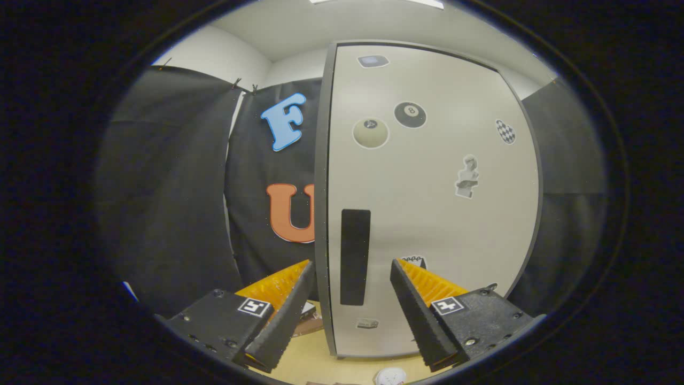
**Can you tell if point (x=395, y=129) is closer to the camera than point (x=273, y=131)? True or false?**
true

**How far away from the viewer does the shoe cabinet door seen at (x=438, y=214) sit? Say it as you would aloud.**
twenty-two centimetres

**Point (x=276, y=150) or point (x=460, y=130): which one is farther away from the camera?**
point (x=276, y=150)

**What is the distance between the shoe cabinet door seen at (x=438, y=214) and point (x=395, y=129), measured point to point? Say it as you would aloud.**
fifteen centimetres

